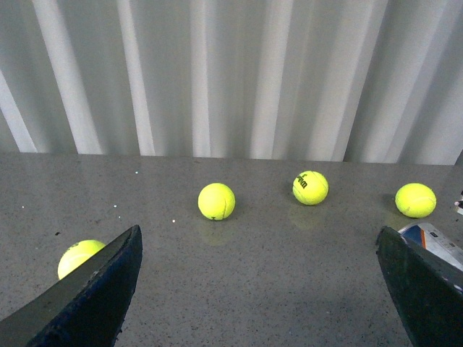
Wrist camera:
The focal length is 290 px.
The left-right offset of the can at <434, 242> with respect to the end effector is two hundred eighty-one millimetres right.
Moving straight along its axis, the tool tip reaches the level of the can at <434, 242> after two hundred twenty-eight millimetres.
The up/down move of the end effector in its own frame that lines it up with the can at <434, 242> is two hundred fourteen millimetres down.
